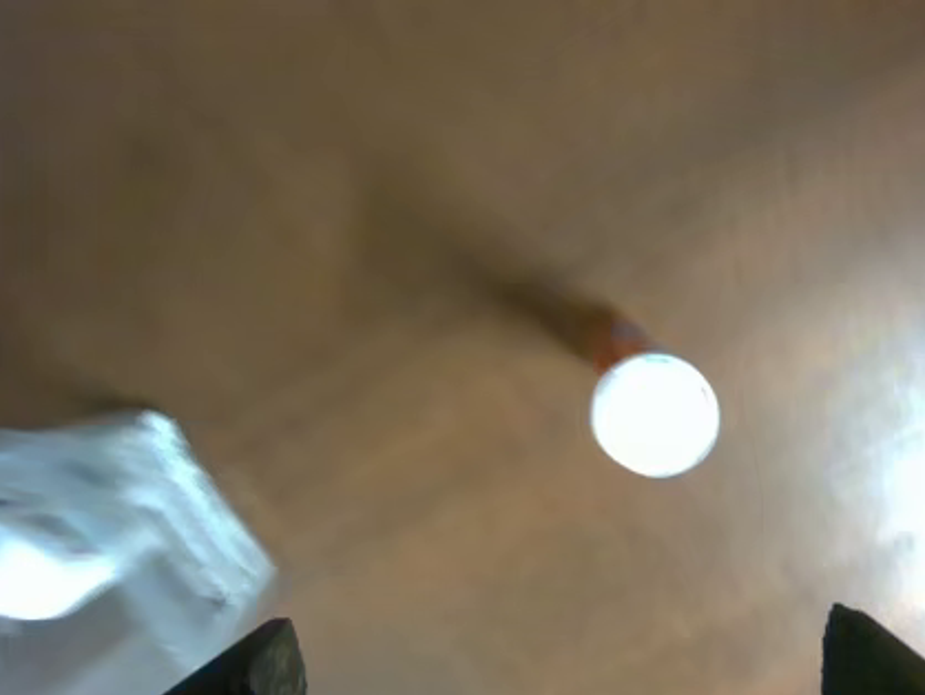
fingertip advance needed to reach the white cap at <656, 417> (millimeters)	116
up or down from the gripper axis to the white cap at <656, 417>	down
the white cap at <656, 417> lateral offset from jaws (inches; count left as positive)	-1.4
